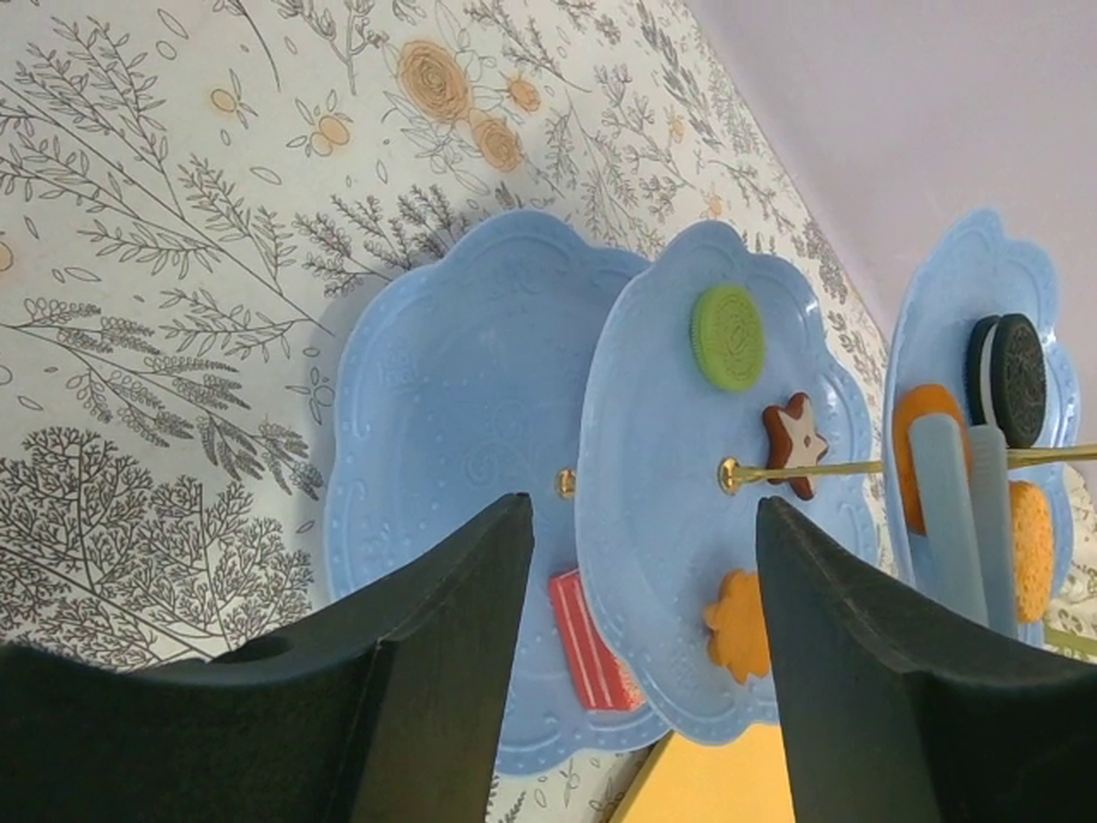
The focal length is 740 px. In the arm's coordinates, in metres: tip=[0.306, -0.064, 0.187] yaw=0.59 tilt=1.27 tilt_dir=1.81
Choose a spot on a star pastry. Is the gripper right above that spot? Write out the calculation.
Star pastry: at (796, 444)
Going straight down, the gripper lands at: (282, 548)
Error right in the picture ≈ 0.170 m
Error up in the picture ≈ 0.050 m
Picture right, in the arm's axes = (cos(yaw), sin(yaw)) = (cos(0.59), sin(0.59)) = (0.831, 0.556)
Picture up, in the arm's axes = (-sin(yaw), cos(yaw)) = (-0.556, 0.831)
Move = error right × picture right + error up × picture up = 0.170 × (0.831, 0.556) + 0.050 × (-0.556, 0.831) = (0.113, 0.136) m
Target = tip + move = (0.306, -0.064) + (0.113, 0.136) = (0.419, 0.072) m
Distance to move = √(0.113² + 0.136²) = 0.177 m
Lined up (within 0.02 m)? 0.177 ≥ 0.02, so no
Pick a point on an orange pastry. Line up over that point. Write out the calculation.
Orange pastry: at (736, 616)
Going straight down, the gripper lands at: (282, 548)
Error right in the picture ≈ 0.121 m
Error up in the picture ≈ -0.023 m
Picture right, in the arm's axes = (cos(yaw), sin(yaw)) = (cos(0.59), sin(0.59)) = (0.831, 0.556)
Picture up, in the arm's axes = (-sin(yaw), cos(yaw)) = (-0.556, 0.831)
Move = error right × picture right + error up × picture up = 0.121 × (0.831, 0.556) + (-0.023) × (-0.556, 0.831) = (0.113, 0.048) m
Target = tip + move = (0.306, -0.064) + (0.113, 0.048) = (0.419, -0.016) m
Distance to move = √(0.113² + 0.048²) = 0.123 m
Lined up already (within 0.02 m)? 0.123 ≥ 0.02, so no
